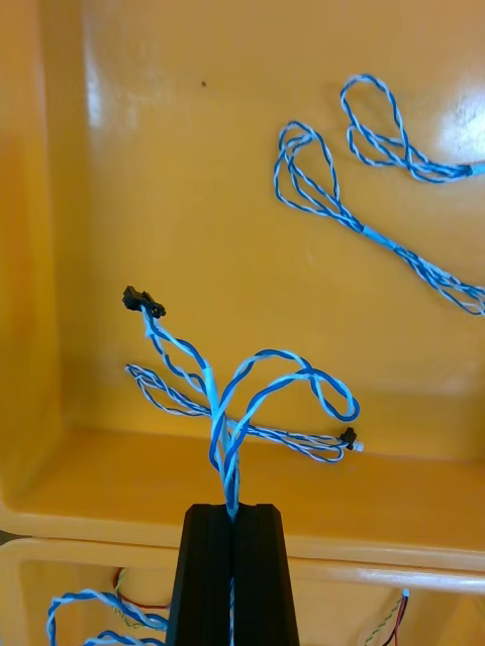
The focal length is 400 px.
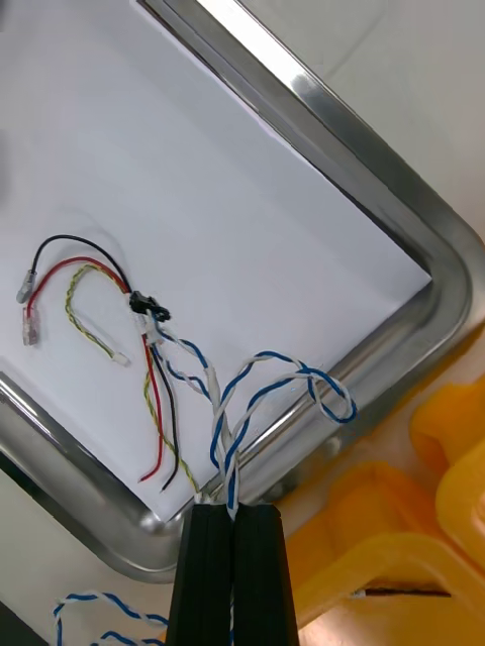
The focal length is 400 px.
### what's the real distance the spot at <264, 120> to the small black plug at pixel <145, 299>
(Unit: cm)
Around 11.1 cm.

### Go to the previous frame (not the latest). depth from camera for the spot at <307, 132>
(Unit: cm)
Around 18.8 cm.

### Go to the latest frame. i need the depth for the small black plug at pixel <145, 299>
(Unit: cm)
Around 22.1 cm.

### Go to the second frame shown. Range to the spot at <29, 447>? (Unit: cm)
Around 23.5 cm.

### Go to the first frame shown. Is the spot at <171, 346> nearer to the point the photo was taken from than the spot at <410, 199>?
No.

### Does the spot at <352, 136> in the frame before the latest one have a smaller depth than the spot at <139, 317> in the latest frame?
Yes.

